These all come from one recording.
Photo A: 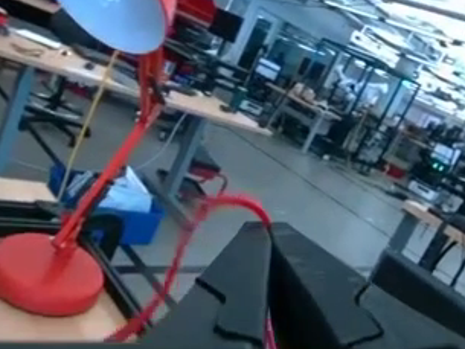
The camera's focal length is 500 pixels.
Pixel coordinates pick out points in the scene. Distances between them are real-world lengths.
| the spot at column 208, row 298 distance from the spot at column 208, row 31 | 4.98 m |
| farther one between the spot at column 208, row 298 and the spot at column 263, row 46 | the spot at column 263, row 46 |
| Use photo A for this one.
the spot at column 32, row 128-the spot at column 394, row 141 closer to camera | the spot at column 32, row 128 |
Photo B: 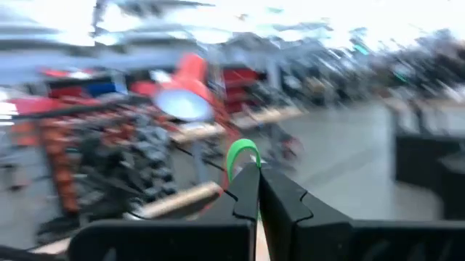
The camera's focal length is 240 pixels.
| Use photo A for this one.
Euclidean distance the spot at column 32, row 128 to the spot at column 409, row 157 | 3.96 m |
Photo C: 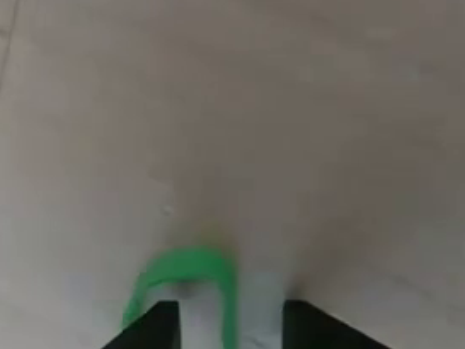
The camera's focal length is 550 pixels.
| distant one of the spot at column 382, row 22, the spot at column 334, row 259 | the spot at column 334, row 259 |
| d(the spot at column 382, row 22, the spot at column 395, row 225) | 0.03 m |
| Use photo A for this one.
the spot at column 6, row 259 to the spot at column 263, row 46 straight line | 5.12 m |
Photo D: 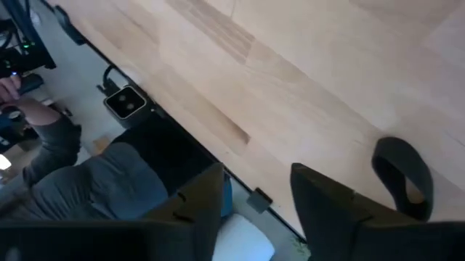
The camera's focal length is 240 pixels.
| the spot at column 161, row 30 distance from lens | 0.22 m |
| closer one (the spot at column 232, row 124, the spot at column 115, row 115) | the spot at column 232, row 124 |
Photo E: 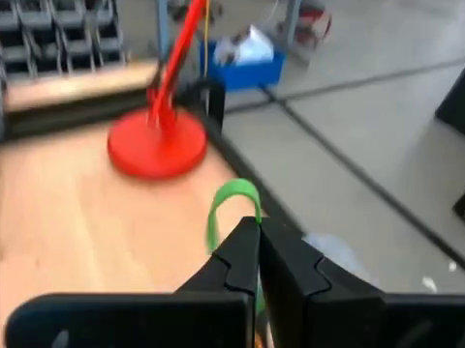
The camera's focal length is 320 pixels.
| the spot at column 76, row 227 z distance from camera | 0.36 m |
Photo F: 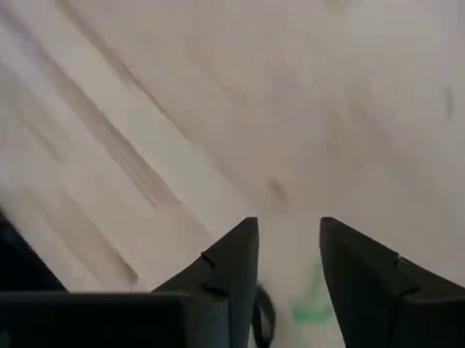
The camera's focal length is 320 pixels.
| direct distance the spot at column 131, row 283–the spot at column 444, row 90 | 0.32 m |
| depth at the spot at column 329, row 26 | 0.21 m |
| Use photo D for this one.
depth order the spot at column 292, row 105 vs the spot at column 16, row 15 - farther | the spot at column 16, row 15 |
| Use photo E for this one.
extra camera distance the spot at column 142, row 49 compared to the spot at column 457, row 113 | 0.33 m |
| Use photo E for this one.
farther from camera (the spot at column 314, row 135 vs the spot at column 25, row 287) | the spot at column 314, row 135 |
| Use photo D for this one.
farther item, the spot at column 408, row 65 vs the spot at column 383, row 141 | the spot at column 383, row 141 |
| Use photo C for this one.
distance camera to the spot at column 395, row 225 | 0.10 m |
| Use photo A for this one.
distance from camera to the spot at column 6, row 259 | 0.59 m |
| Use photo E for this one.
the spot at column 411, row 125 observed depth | 2.13 m |
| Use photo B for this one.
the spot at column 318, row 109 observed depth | 5.45 m |
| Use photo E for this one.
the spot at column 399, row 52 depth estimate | 3.04 m |
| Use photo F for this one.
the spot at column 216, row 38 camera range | 0.25 m |
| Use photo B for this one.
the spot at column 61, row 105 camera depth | 2.08 m |
